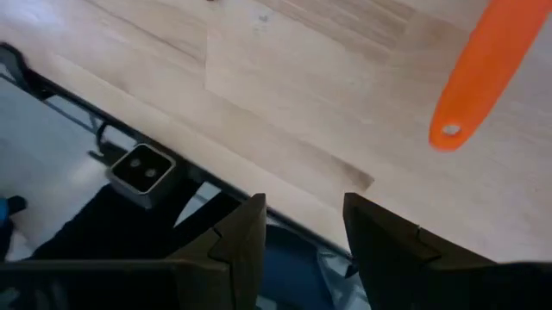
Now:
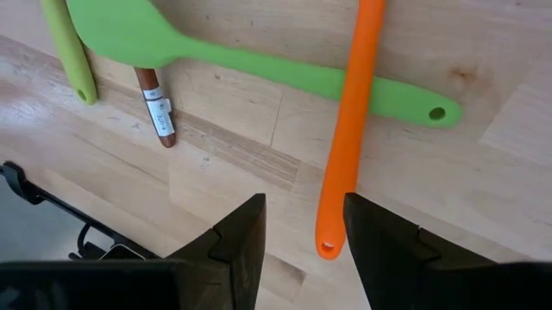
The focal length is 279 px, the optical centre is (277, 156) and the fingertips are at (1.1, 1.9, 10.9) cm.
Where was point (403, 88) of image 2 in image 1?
out of view
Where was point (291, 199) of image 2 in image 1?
[383, 76]
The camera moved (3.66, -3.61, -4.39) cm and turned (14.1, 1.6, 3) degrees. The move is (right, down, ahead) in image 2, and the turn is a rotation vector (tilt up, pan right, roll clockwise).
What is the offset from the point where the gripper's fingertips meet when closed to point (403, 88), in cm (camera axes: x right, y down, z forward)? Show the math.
Same point in image 1: out of view, so can't triangulate
Depth by eye ~ 12.1 cm
Right of the camera = (x - centre x) * depth / focal length = (403 - 277) * 12.1 / 279 = 5.5 cm
Down from the camera = (y - centre y) * depth / focal length = (88 - 156) * 12.1 / 279 = -2.9 cm
From the fingertips = (right, down, depth) - fingertips = (5.5, -2.9, 12.1) - (1.1, 1.9, 10.9) = (4.4, -4.8, 1.2) cm
Would the fingertips close on that exact spot? no
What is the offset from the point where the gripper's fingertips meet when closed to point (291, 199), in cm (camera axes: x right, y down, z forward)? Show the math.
Same point in image 1: (383, 76)
Lens distortion: small
With the camera's turn undone = (383, 76) rotated by (-14.1, -1.6, -3) degrees = (368, 142)
Disparity in x = 368 - 291 = 77 px
Pixels from centre = 368 - 277 = 91 px
Depth = (focal length * move right - pixels from centre * move ahead) / disparity = (279 * 3.66 - 91 * (-4.39)) / 77 = (1021.14 - (-399.49)) / 77 = 1420.63 / 77 = 18.4 cm
Right of the camera = (x - centre x) * depth / focal length = (291 - 277) * 18.4 / 279 = 0.9 cm
Down from the camera = (y - centre y) * depth / focal length = (199 - 156) * 18.4 / 279 = 2.8 cm
From the fingertips = (right, down, depth) - fingertips = (0.9, 2.8, 18.4) - (1.1, 1.9, 10.9) = (-0.2, 0.9, 7.5) cm
Would the fingertips close on that exact spot? no
